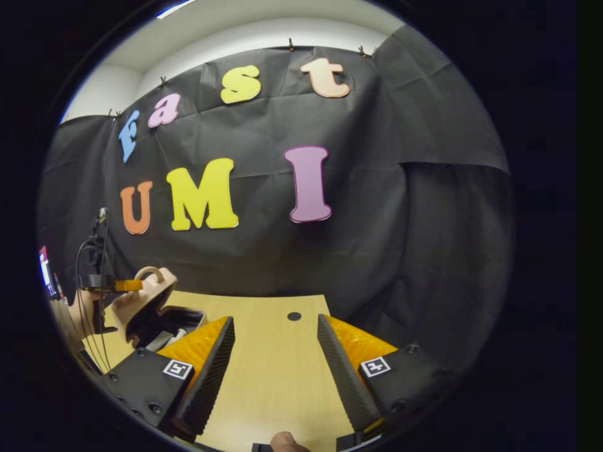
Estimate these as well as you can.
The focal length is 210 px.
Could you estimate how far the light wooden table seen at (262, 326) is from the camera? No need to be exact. 668mm
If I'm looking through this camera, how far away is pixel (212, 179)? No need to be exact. 775mm
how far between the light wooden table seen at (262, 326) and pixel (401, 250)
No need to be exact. 705mm
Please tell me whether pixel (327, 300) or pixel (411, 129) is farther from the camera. pixel (327, 300)
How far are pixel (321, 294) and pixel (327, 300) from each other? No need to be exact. 50mm
